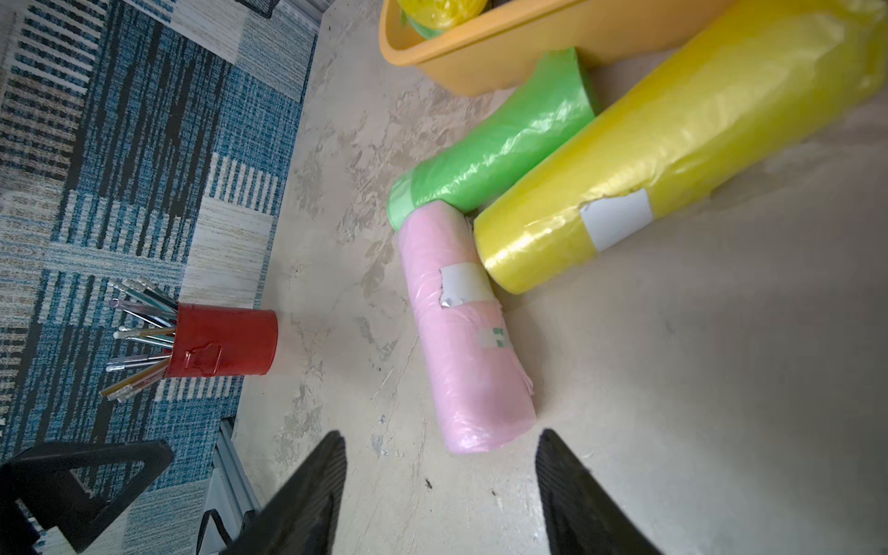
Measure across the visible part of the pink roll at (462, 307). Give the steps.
True size ≈ 13.7 cm
Edges: (438, 201), (495, 448)
Size in pixels = √((495 - 438)² + (448 - 201)²) = 253 px
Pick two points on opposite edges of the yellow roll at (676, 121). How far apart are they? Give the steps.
True size ≈ 4.7 cm
Edges: (649, 75), (716, 186)
Size in pixels = √((716 - 649)² + (186 - 75)²) = 130 px
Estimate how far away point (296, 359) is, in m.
0.402
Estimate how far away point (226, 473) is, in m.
0.516
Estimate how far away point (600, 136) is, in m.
0.130
